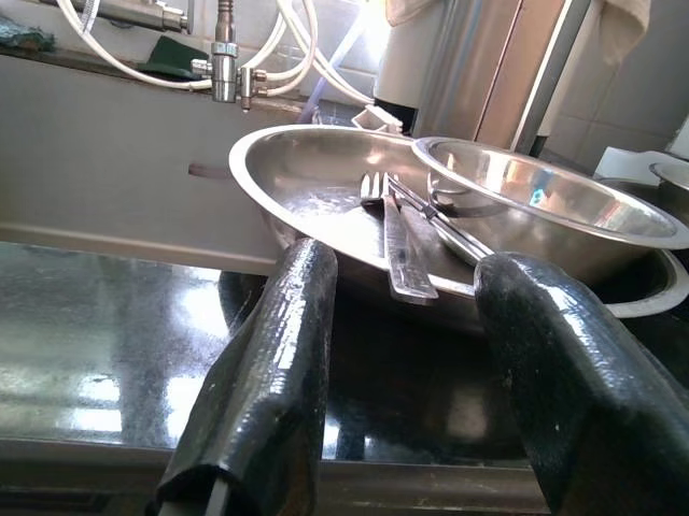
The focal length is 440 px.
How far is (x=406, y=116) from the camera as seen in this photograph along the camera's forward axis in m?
0.474

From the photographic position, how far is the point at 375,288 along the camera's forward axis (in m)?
0.131

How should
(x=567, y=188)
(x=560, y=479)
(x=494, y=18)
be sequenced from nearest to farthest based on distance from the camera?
(x=560, y=479) < (x=567, y=188) < (x=494, y=18)

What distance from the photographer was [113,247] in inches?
22.95

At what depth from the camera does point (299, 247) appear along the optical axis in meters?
0.092

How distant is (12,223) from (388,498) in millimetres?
648

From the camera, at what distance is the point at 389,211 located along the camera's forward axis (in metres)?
0.202

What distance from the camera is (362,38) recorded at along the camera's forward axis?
53.7 cm

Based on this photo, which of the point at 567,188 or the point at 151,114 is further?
the point at 151,114

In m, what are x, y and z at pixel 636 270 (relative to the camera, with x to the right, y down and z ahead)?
(0.123, 0.008, 0.180)

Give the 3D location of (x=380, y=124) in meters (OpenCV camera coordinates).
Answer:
(0.036, -0.120, 0.411)

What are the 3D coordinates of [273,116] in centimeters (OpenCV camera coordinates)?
(-8.4, -16.4, 52.9)

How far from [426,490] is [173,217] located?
21.50 inches

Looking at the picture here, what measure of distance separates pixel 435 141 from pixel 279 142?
0.276 ft

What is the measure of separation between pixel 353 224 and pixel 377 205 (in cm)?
2.8

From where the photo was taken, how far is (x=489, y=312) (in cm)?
8.9

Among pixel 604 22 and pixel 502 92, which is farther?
pixel 604 22

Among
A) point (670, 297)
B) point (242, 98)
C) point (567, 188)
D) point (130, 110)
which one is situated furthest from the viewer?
point (130, 110)

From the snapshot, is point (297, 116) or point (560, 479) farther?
point (297, 116)

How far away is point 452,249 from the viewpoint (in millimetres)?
195

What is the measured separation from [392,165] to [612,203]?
12.0 cm

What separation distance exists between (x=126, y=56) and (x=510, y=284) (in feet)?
1.927

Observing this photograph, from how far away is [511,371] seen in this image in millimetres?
79
